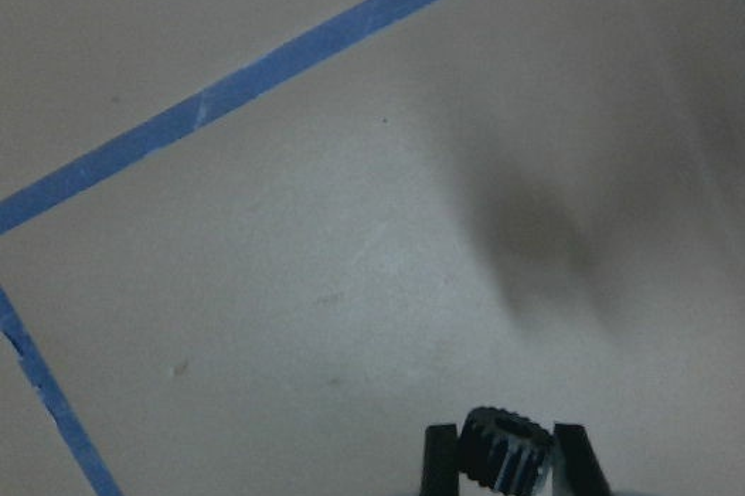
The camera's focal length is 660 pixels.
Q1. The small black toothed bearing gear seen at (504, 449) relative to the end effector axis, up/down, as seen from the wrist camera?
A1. Up 1.0 centimetres.

